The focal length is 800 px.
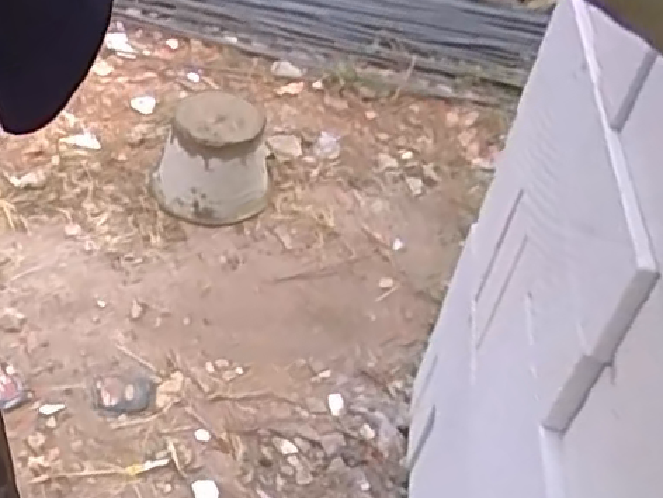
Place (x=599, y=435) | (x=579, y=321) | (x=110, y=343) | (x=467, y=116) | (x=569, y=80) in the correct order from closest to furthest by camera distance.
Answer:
(x=599, y=435) → (x=579, y=321) → (x=569, y=80) → (x=110, y=343) → (x=467, y=116)

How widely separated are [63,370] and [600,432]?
1001mm

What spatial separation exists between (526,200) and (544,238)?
0.103m

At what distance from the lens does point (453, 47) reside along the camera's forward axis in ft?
7.346

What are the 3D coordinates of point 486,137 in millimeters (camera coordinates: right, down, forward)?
(354, -266, 2005)

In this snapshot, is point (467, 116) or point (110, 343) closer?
point (110, 343)

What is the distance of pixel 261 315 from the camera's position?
5.244ft

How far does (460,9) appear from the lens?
2.340m

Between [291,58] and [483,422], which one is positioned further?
[291,58]

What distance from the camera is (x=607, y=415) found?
2.145 feet

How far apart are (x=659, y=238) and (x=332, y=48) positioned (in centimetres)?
165.6

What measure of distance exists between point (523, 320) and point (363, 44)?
1.452 meters

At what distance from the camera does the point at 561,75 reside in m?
0.928

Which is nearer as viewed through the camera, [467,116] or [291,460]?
[291,460]

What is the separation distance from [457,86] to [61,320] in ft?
3.861

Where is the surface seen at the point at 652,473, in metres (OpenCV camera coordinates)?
(0.199, 0.143, 0.570)

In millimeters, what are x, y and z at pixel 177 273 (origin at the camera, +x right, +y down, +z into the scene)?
(-309, 50, 1584)

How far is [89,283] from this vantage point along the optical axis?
1.520 meters

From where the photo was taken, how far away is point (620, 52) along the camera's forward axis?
0.763 m

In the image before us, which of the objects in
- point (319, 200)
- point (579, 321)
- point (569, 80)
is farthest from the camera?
point (319, 200)

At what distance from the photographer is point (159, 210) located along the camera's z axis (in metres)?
1.686

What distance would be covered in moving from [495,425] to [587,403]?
21.2 cm

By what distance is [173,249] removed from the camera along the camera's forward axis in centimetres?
162.2
